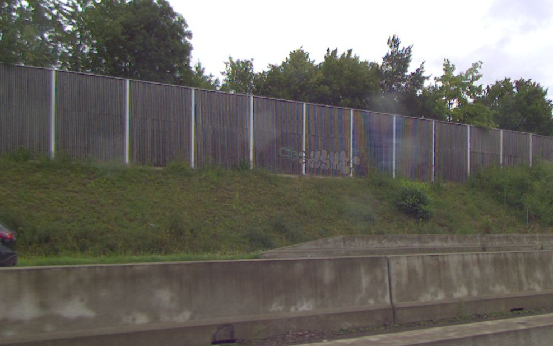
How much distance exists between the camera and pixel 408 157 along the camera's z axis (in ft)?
141

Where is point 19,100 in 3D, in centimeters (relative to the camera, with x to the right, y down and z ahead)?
(-1372, -370, 3050)

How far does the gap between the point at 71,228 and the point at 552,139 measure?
49.4m

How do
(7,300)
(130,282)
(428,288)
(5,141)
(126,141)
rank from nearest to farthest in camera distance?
(7,300) → (130,282) → (428,288) → (5,141) → (126,141)

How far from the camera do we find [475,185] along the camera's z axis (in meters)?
43.8

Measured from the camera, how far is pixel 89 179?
29.3 metres

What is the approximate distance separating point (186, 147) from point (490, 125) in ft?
90.2

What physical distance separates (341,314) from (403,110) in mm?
39865

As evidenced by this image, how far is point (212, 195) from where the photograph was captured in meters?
31.4

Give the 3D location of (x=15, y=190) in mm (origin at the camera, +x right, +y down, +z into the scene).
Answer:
(-12299, 854, 26661)

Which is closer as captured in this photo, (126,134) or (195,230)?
(195,230)

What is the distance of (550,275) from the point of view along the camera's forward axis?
894cm

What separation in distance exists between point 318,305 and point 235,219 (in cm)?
2322

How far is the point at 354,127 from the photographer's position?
40.6 m

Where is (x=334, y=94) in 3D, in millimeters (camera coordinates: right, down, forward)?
(4470, -5678, 42067)

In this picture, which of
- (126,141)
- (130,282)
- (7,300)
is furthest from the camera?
(126,141)

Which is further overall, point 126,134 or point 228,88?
point 228,88

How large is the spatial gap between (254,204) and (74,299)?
26.3 meters

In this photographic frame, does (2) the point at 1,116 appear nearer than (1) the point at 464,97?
Yes

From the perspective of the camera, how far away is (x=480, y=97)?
55.4 m

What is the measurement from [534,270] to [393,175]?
32446 mm

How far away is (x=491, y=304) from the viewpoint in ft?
26.4

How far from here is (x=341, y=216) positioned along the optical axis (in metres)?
33.4
